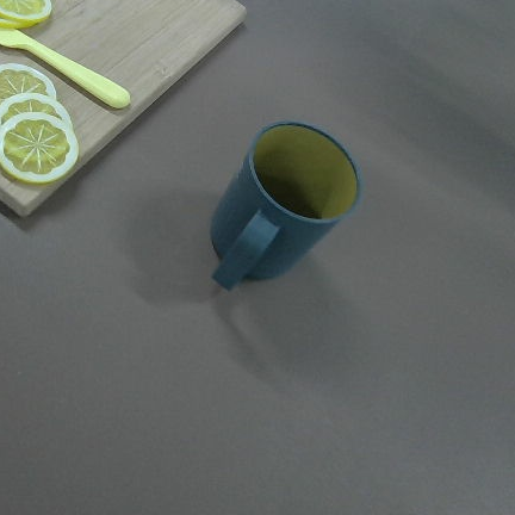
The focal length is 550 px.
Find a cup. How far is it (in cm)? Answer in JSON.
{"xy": [296, 186], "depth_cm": 43.2}
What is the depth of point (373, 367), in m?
0.42
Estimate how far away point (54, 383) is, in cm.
34.9
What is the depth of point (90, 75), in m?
0.45
